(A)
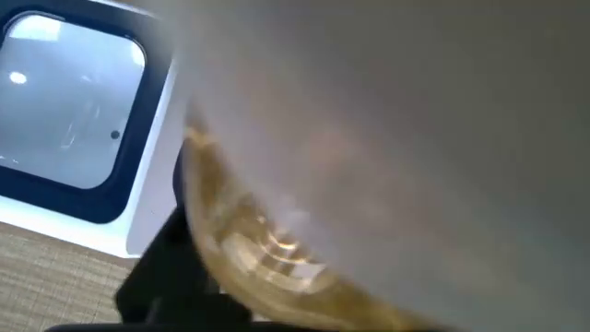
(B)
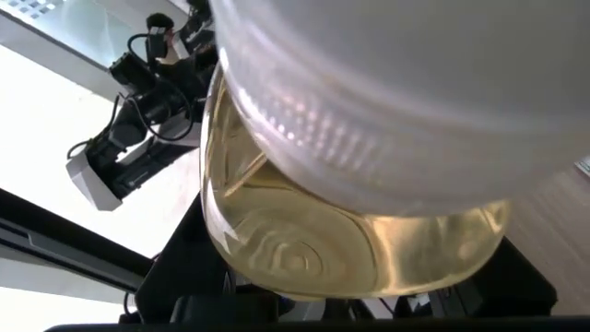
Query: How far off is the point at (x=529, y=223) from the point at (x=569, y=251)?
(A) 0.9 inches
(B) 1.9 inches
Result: B
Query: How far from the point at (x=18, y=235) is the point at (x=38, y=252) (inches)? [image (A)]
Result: 0.6 inches
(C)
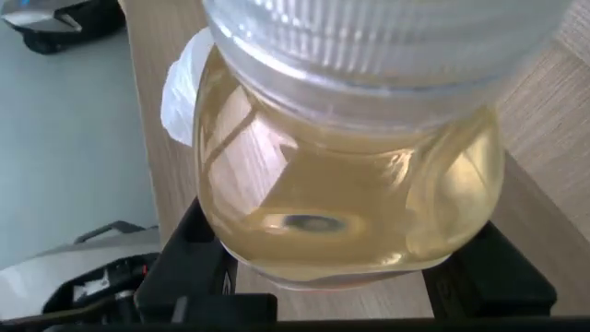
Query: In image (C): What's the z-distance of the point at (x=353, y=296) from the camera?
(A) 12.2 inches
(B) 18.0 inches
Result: A
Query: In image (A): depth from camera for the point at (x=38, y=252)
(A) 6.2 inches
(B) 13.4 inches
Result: A
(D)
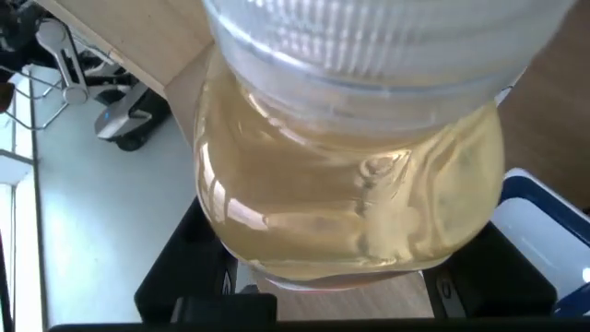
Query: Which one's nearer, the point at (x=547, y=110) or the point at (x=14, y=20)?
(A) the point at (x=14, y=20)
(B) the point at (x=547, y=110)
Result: B
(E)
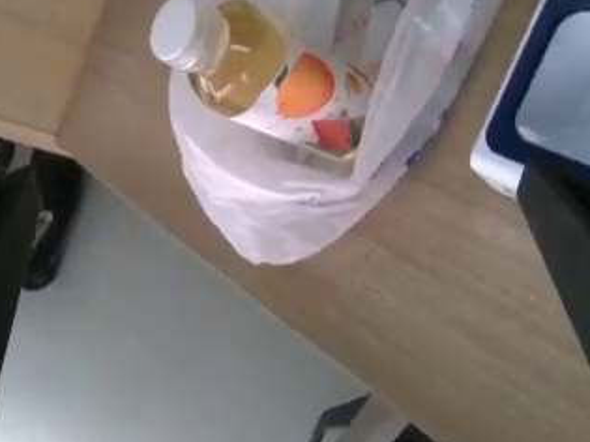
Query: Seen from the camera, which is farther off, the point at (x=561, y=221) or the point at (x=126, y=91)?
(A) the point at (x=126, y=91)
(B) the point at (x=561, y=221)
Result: A
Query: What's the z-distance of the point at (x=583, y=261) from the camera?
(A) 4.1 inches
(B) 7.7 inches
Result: A
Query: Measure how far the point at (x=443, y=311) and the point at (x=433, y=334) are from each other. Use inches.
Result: 0.6 inches
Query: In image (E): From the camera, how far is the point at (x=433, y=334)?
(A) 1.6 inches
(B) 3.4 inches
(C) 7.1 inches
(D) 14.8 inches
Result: D
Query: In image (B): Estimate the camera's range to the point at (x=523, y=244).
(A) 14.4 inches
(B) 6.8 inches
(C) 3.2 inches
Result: A
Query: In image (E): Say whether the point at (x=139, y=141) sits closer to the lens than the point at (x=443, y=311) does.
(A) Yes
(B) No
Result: B
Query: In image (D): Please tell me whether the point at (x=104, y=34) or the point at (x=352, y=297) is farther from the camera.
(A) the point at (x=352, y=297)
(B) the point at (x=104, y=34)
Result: B
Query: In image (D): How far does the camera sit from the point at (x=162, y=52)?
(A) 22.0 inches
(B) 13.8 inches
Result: A
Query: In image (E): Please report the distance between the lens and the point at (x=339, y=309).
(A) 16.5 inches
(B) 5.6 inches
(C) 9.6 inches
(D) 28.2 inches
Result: A
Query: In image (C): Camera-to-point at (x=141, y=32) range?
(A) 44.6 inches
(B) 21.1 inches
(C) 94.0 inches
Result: B
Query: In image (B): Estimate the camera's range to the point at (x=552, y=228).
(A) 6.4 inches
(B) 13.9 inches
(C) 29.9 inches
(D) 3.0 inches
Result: B
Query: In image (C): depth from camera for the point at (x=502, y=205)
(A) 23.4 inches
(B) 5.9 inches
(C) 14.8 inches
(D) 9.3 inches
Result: C
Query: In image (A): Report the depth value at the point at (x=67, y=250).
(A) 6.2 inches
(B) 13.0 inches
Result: A
